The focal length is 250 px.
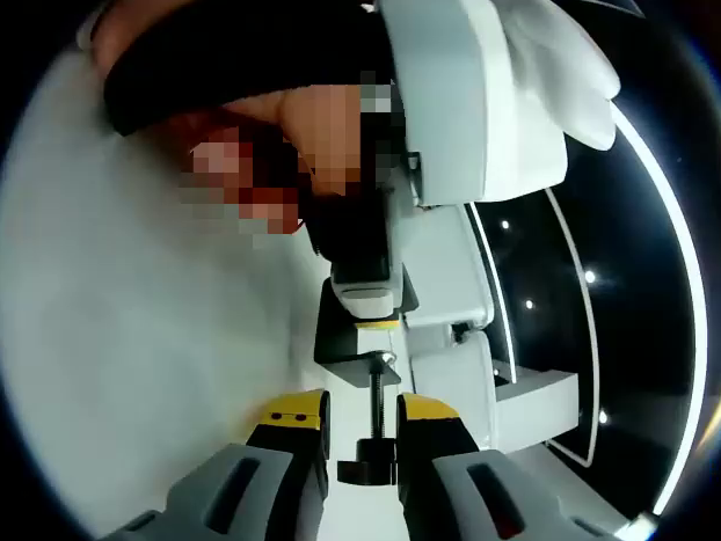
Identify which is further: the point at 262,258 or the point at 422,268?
the point at 422,268

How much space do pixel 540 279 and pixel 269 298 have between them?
4.200 meters

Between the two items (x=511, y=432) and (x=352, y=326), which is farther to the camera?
(x=511, y=432)

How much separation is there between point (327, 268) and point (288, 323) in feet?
0.297

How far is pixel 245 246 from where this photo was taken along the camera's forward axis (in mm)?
110

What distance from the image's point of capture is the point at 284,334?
0.127m

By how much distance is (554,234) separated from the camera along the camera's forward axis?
103.56 inches

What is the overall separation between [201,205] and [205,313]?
0.044m

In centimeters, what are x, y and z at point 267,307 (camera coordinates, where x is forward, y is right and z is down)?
(11.8, -4.8, 1.9)

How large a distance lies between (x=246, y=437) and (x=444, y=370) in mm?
682

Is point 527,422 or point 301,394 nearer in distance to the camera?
point 301,394

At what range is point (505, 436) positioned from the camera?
1912mm

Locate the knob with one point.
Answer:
(365,468)

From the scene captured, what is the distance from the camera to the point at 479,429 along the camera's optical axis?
545 mm

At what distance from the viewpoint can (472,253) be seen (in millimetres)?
691

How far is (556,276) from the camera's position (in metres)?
2.711

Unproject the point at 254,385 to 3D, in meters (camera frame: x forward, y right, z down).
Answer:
(0.091, -0.047, 0.050)

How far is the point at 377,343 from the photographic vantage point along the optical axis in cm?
33.8
